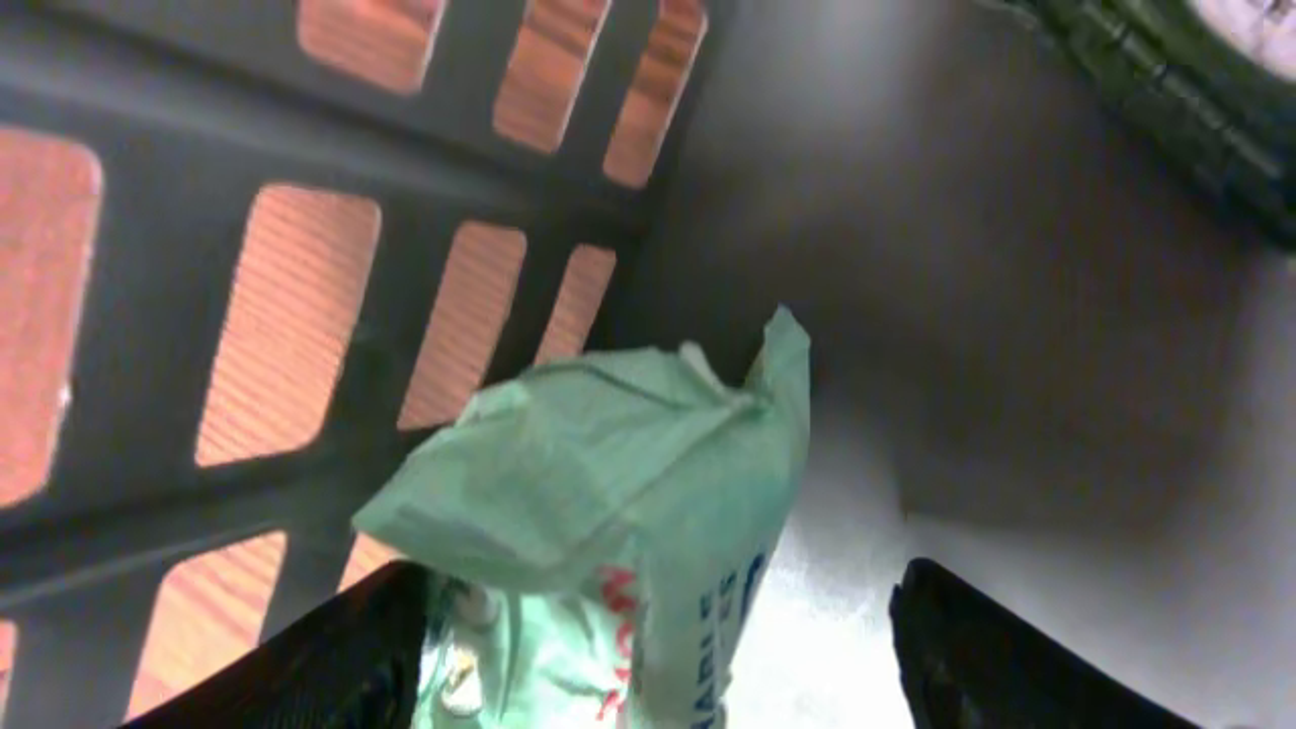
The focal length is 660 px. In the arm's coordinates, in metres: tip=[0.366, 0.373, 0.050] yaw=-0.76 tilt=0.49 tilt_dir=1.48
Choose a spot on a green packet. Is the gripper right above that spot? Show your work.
Green packet: at (610, 487)
Going straight down, the gripper lands at: (646, 597)
Gap right in the picture ≈ 0.001 m
Gap up in the picture ≈ 0.022 m
Picture right, in the arm's axes = (cos(yaw), sin(yaw)) = (cos(-0.76), sin(-0.76)) = (0.725, -0.689)
Picture up, in the arm's axes = (-sin(yaw), cos(yaw)) = (0.689, 0.725)
Move = gap right * picture right + gap up * picture up = 0.001 * (0.725, -0.689) + 0.022 * (0.689, 0.725) = (0.016, 0.015) m
Goal = tip + move = (0.366, 0.373) + (0.016, 0.015) = (0.382, 0.388) m
Length of the move = sqrt(0.016^2 + 0.015^2) = 0.022 m
Lined up (within 0.02 m)? 0.022 >= 0.02, so no
